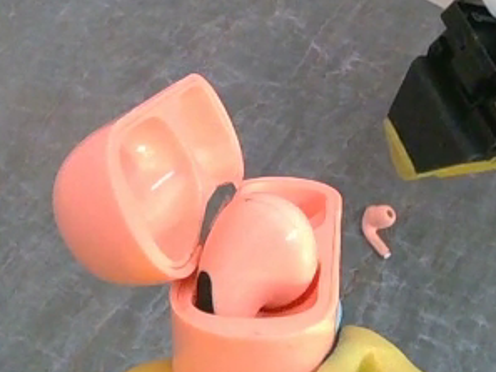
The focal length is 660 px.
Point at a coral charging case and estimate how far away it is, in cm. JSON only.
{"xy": [184, 127], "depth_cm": 10.4}
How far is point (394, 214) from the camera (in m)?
0.40
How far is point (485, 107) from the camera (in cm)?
30.2
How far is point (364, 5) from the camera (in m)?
0.54
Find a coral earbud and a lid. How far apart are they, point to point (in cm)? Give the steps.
Coral earbud: at (258, 264), depth ≈ 8.1 cm
Lid: at (139, 244), depth ≈ 7.4 cm
Gap in the image plane ≈ 1.4 cm
Depth gap = 8.1 − 7.4 = 0.7 cm
Straight-line distance = √(gap in the image plane² + depth gap²) = √(1.4² + 0.7²) = 1.6 cm
